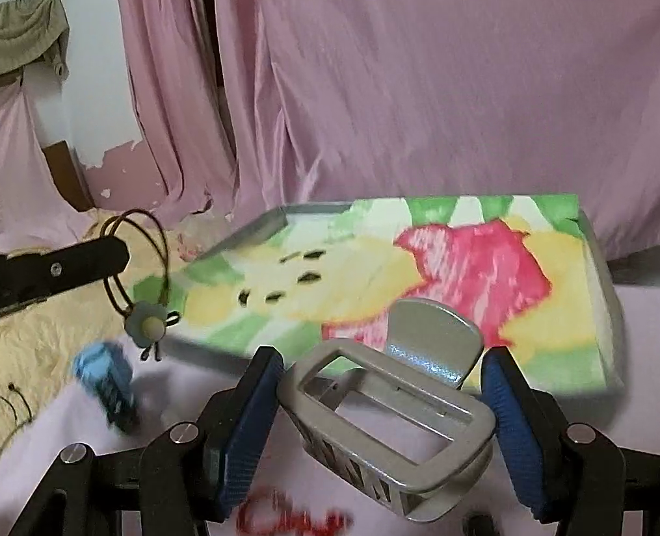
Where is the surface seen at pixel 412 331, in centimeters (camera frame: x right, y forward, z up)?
(2.5, 11.9, -1.9)

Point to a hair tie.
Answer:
[142, 263]

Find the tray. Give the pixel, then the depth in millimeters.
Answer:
(603, 282), 231 millimeters

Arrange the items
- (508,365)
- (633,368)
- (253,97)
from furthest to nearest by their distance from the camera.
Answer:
(253,97)
(633,368)
(508,365)

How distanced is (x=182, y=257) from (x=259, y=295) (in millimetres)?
1042

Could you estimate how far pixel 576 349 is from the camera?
0.711ft

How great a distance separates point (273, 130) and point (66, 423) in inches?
37.13

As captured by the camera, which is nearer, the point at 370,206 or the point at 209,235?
the point at 370,206

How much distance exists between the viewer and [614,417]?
0.555 ft

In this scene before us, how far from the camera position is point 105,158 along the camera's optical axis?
201.3cm

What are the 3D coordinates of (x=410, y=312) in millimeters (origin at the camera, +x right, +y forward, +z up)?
(25, 121, -14)

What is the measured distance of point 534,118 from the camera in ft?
2.723

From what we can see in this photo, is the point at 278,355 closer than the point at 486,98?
Yes

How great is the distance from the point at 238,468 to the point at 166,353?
0.251m

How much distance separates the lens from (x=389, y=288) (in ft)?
1.097

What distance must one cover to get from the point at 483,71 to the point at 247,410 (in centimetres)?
98.3

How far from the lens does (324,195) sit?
3.226 ft

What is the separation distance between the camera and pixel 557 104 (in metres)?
0.789

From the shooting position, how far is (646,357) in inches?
7.67
